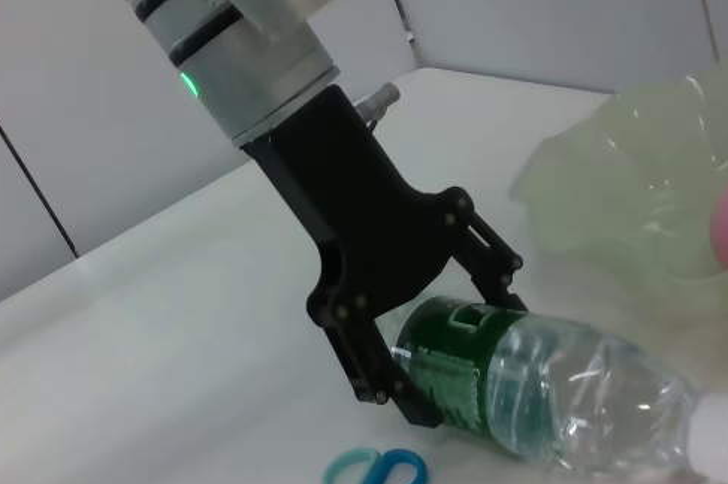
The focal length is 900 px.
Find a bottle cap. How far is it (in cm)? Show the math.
Position in the image: (722, 430)
Edge pixels: (722, 395), (722, 483)
Apparent size = 483 − 395 = 88 px
Real size ≈ 3.2 cm
Depth = focal length × real size / apparent size = 900 × 3.2 / 88 = 32.7 cm
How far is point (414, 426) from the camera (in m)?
0.450
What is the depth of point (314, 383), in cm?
51.9
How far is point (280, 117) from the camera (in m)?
0.345
